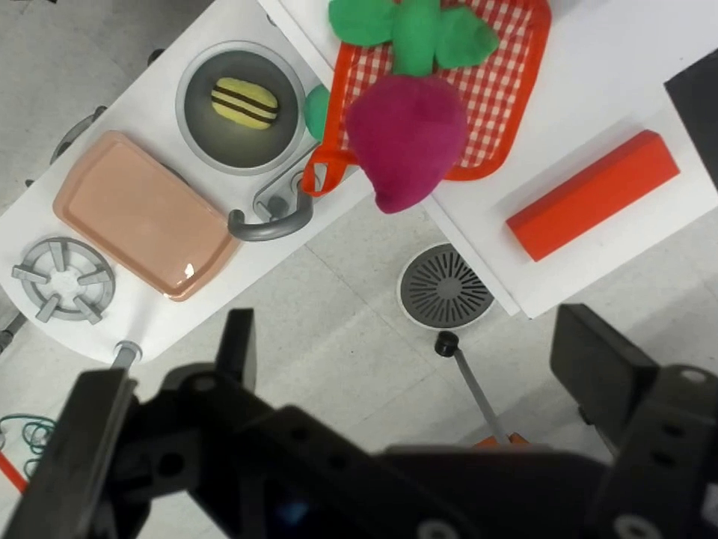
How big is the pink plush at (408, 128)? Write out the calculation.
Physical span ≈ 6.1 cm
Endpoints: (385, 77), (435, 187)
Span in pixels = √((435 - 385)² + (187 - 77)²) = 121 px
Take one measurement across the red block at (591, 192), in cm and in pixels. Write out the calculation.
Physical span ≈ 3.0 cm
Endpoints: (579, 173), (607, 217)
Span in pixels = √((607 - 579)² + (217 - 173)²) = 52 px
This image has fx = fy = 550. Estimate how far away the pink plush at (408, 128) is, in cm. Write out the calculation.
Depth = focal length · physical span / span in pixels = 550 · 6.1 / 121 = 27.7 cm
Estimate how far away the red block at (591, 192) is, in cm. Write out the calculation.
Depth = focal length · physical span / span in pixels = 550 · 3.0 / 52 = 31.7 cm
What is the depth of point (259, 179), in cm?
71.8
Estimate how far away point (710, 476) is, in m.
0.085
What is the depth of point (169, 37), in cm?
105.5
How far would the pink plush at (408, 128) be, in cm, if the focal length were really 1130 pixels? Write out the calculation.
Depth = focal length · physical span / span in pixels = 1130 · 6.1 / 121 = 57.0 cm
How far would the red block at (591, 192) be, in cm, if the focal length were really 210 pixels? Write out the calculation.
Depth = focal length · physical span / span in pixels = 210 · 3.0 / 52 = 12.1 cm
